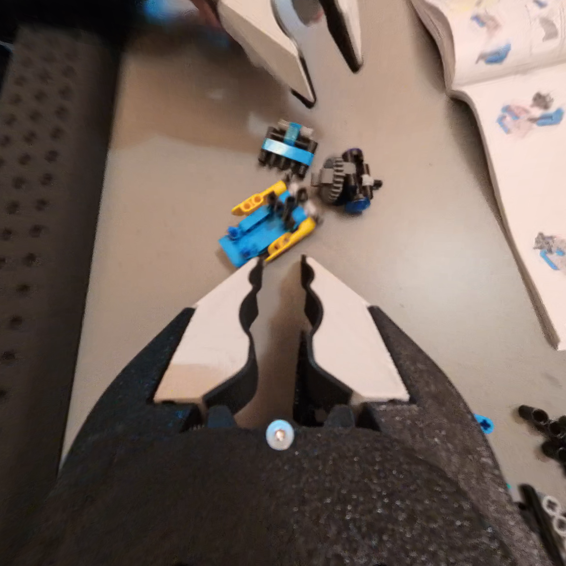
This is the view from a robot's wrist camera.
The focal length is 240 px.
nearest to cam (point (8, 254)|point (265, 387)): point (265, 387)
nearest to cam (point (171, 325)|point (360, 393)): point (360, 393)
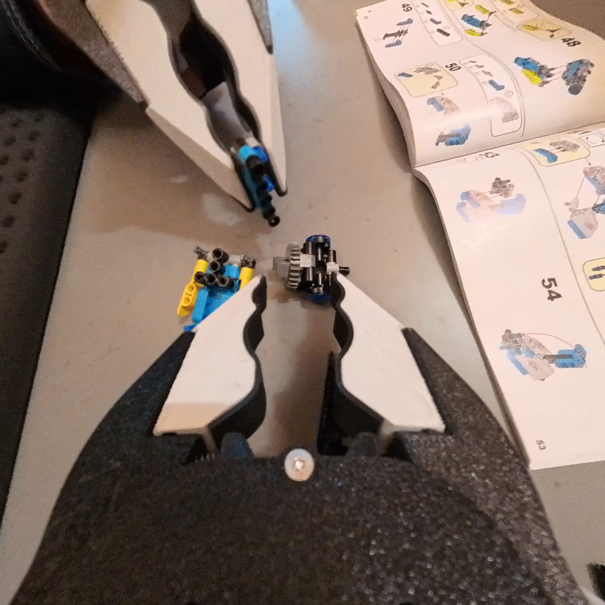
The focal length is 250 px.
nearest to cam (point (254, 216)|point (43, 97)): point (254, 216)
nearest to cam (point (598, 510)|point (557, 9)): point (598, 510)
